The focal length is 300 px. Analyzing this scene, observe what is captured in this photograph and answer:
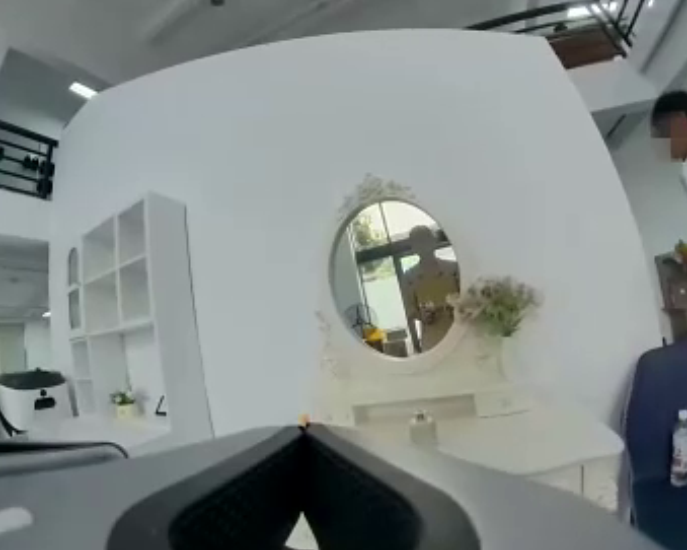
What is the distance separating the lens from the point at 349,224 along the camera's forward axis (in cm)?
116.3

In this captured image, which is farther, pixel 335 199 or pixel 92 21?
pixel 92 21

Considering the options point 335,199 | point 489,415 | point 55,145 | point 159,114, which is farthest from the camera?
point 55,145

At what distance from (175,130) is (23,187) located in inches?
99.90

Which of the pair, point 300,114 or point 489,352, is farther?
point 300,114

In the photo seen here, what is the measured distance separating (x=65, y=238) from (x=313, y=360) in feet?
8.206

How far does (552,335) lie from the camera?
90.1 centimetres

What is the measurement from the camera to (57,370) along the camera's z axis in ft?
6.018

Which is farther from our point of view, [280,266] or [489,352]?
[280,266]

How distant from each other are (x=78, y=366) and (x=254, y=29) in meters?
5.038

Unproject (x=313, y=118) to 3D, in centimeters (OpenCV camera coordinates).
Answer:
(-12.1, -68.5, 124.8)

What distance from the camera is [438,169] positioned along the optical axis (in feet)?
3.467

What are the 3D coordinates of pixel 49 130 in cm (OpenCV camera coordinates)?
(-384.6, -196.9, 274.1)

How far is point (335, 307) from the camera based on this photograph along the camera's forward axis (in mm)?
1133

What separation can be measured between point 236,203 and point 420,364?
104.8cm

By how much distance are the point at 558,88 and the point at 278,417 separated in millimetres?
1706

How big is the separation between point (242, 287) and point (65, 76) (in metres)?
5.049

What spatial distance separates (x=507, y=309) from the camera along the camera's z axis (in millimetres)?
849

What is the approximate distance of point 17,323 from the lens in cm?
285.2

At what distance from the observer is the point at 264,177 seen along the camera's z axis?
4.275ft

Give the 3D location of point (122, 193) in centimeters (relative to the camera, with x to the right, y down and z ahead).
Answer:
(-147.9, -56.0, 170.6)

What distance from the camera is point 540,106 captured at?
3.197 ft

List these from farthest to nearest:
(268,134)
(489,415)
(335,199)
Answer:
(268,134)
(335,199)
(489,415)
